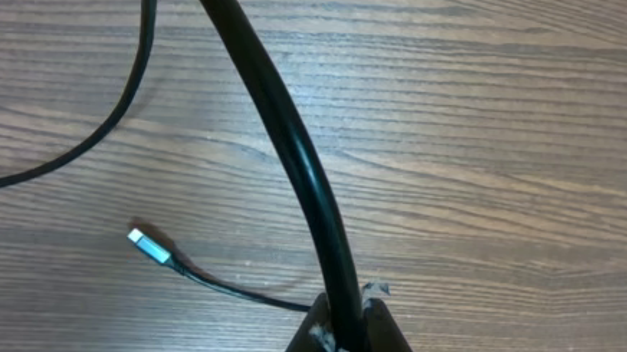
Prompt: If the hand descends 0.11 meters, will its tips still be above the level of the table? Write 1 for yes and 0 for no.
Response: 1

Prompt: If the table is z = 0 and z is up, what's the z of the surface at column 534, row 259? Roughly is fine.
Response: 0.00 meters

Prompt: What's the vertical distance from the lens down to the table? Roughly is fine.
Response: 0.32 meters

